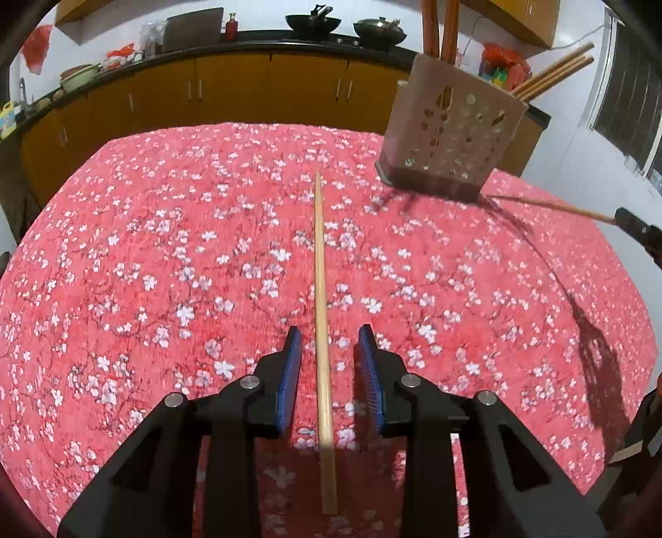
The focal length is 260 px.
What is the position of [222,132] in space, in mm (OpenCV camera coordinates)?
(-149, -190, 296)

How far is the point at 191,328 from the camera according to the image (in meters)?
0.126

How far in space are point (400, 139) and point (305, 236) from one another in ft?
0.448

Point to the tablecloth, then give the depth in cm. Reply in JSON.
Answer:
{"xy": [165, 256], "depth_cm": 15.4}

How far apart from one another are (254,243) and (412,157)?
0.176 metres

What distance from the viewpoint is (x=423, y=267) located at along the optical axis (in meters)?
0.185

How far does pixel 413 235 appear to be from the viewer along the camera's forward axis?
20.8 cm

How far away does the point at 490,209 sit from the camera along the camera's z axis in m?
0.274

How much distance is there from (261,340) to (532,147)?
88.61 inches

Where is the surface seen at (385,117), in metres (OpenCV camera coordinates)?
(0.307, -0.841, 1.222)

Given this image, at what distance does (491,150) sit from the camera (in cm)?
21.9

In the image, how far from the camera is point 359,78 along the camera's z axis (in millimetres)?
1031

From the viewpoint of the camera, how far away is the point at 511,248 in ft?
0.751

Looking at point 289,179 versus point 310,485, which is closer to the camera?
point 310,485

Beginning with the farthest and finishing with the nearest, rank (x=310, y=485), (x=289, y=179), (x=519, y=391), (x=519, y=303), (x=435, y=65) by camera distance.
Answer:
(x=289, y=179) → (x=519, y=303) → (x=435, y=65) → (x=519, y=391) → (x=310, y=485)

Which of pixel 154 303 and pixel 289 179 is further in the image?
pixel 289 179

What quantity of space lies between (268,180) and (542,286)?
301mm

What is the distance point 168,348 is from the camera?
0.116 meters

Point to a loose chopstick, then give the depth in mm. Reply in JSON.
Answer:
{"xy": [321, 315], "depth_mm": 146}
